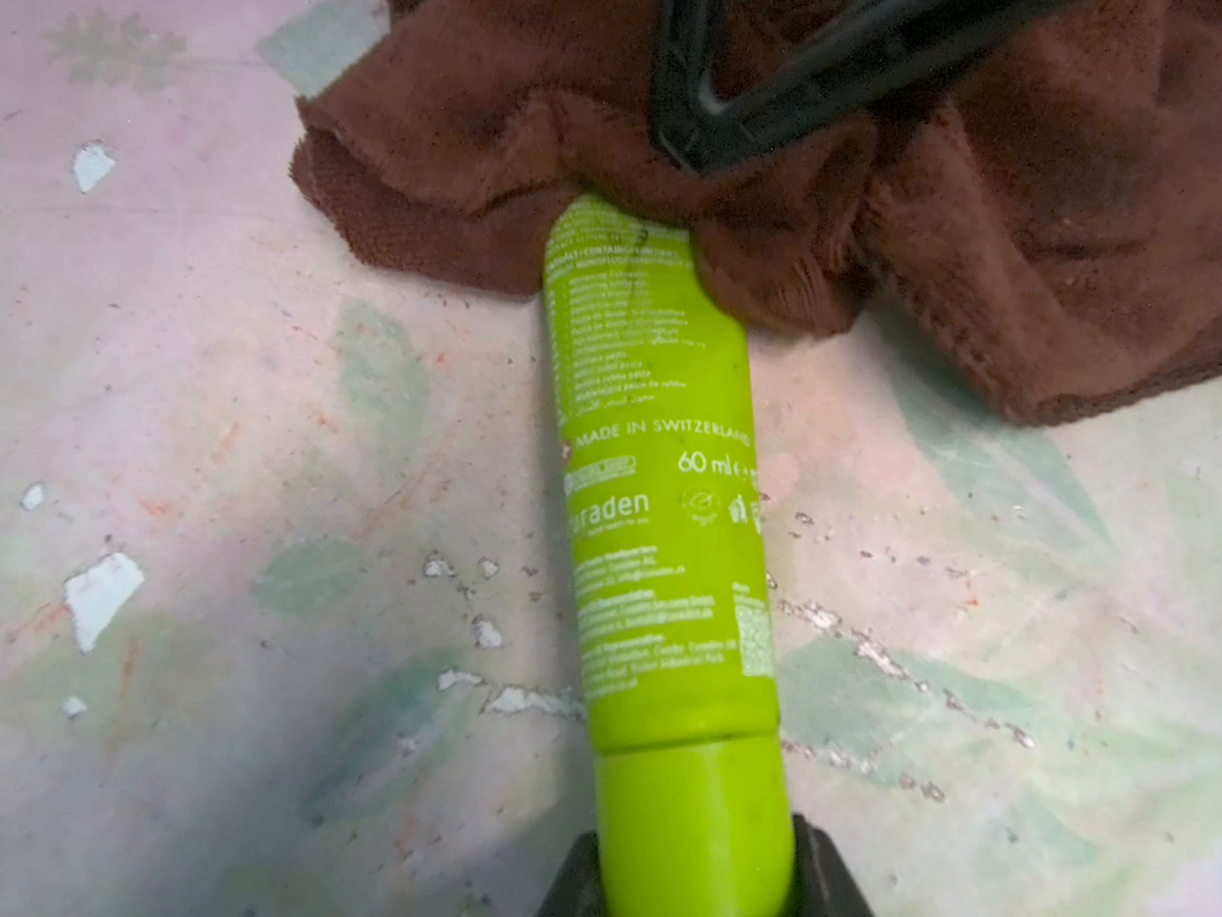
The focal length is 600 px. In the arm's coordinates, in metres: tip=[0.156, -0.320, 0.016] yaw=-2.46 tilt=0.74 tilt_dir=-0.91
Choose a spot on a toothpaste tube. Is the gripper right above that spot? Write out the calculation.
Toothpaste tube: at (661, 484)
Spot straight below the gripper: (700, 830)
Offset right in the picture ~ -0.007 m
Offset up in the picture ~ 0.049 m
Picture right, in the arm's axes = (cos(yaw), sin(yaw)) = (cos(-2.46), sin(-2.46)) = (-0.777, -0.630)
Picture up, in the arm's axes = (-sin(yaw), cos(yaw)) = (0.630, -0.777)
Move = offset right * picture right + offset up * picture up = -0.007 * (-0.777, -0.630) + 0.049 * (0.630, -0.777) = (0.036, -0.034) m
Target = tip + move = (0.156, -0.320) + (0.036, -0.034) = (0.192, -0.354) m
Length of the move = sqrt(0.036**2 + (-0.034)**2) = 0.050 m
Lined up (within 0.02 m)? 0.050 >= 0.02, so no
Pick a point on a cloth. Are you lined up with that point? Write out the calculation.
Cloth: at (1063, 207)
Spot straight below the gripper: (700, 830)
Offset right in the picture ~ 0.072 m
Offset up in the picture ~ 0.106 m
Picture right, in the arm's axes = (cos(yaw), sin(yaw)) = (cos(-2.46), sin(-2.46)) = (-0.777, -0.630)
Picture up, in the arm's axes = (-sin(yaw), cos(yaw)) = (0.630, -0.777)
Move = offset right * picture right + offset up * picture up = 0.072 * (-0.777, -0.630) + 0.106 * (0.630, -0.777) = (0.011, -0.128) m
Target = tip + move = (0.156, -0.320) + (0.011, -0.128) = (0.167, -0.448) m
Length of the move = sqrt(0.011**2 + (-0.128)**2) = 0.128 m
Lined up (within 0.02 m)? 0.128 >= 0.02, so no
